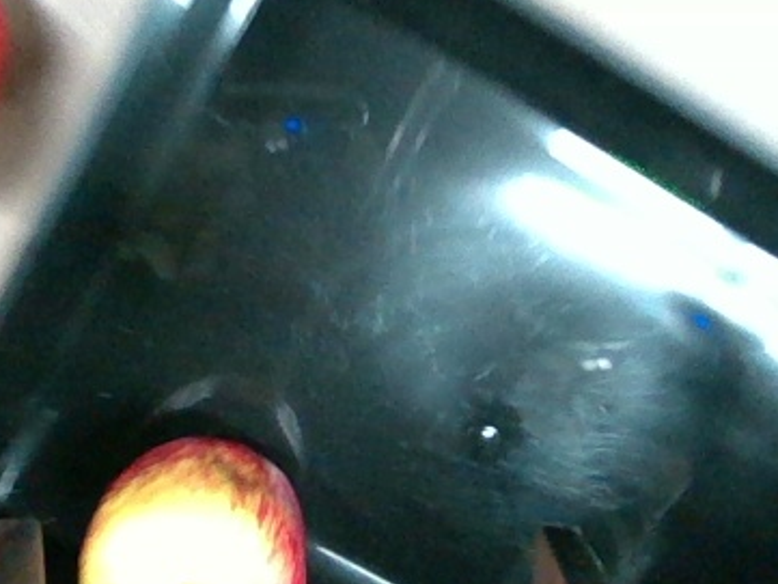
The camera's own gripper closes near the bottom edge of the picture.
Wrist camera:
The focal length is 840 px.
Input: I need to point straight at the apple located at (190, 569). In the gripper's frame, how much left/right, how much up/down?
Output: 33 mm to the left; 34 mm down
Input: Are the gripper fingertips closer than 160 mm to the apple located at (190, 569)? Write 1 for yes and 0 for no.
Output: 1
